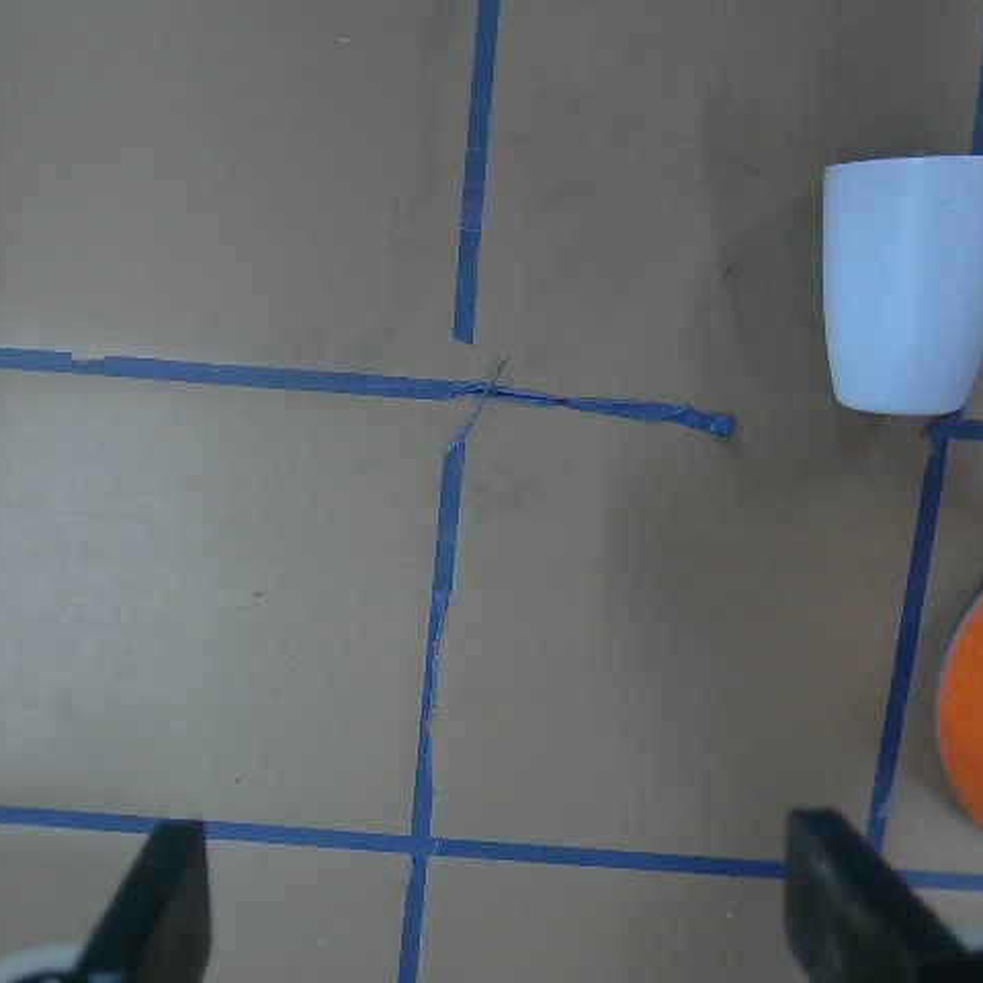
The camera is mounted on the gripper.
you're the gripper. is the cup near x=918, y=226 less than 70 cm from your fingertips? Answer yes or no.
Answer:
yes
